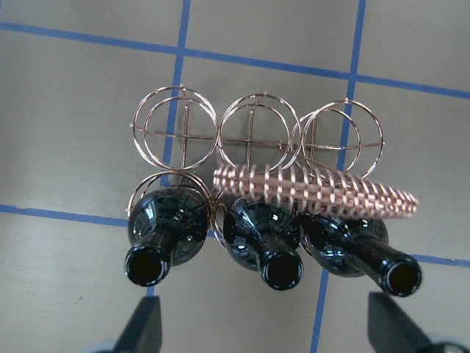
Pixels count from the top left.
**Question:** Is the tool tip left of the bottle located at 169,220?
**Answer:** no

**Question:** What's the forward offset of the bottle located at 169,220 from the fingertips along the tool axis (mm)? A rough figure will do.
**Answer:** 108 millimetres

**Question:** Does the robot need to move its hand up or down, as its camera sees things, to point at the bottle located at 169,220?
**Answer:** up

